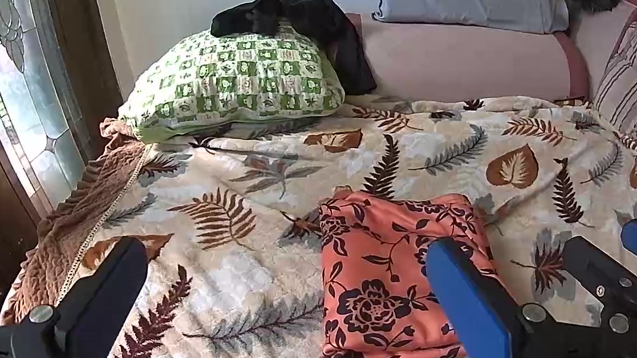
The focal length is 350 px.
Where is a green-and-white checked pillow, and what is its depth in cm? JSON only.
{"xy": [207, 82], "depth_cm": 76.7}
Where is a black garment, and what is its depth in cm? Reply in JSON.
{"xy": [315, 17], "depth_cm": 87.4}
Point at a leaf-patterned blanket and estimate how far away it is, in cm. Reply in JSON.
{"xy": [223, 326], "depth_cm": 39.4}
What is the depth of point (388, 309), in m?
0.34
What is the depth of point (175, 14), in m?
1.20
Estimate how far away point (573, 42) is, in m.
0.81
